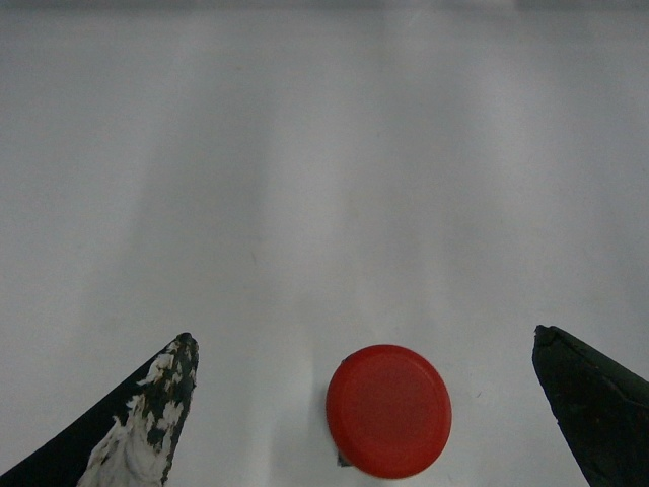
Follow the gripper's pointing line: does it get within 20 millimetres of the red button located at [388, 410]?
no
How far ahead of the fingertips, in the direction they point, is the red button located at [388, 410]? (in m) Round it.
0.01 metres
